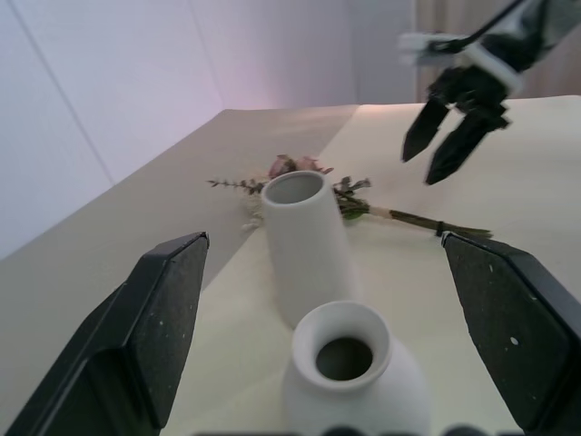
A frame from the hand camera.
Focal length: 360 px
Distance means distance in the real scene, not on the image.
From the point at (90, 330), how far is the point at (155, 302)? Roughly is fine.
roughly 1 centimetre
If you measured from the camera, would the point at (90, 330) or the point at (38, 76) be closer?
the point at (90, 330)
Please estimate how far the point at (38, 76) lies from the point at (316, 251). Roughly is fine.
roughly 58 centimetres
